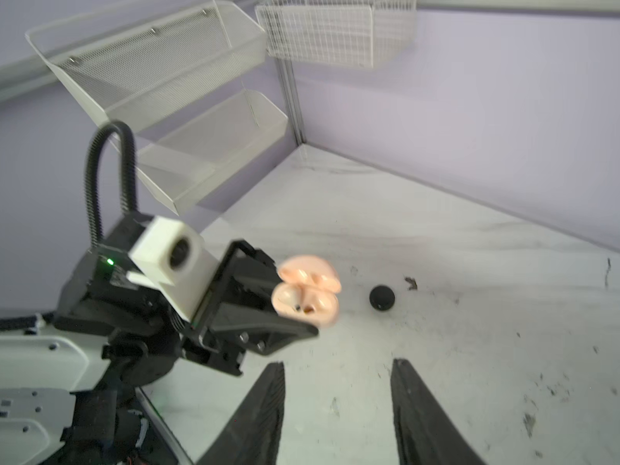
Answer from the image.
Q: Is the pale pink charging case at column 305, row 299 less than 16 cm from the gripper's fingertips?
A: yes
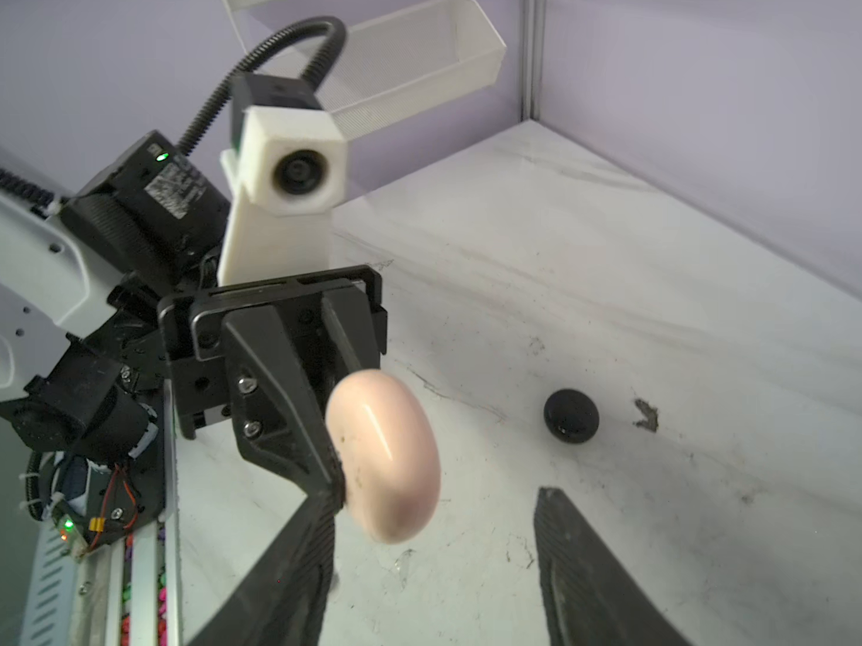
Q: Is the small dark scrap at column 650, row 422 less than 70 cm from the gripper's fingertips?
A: yes
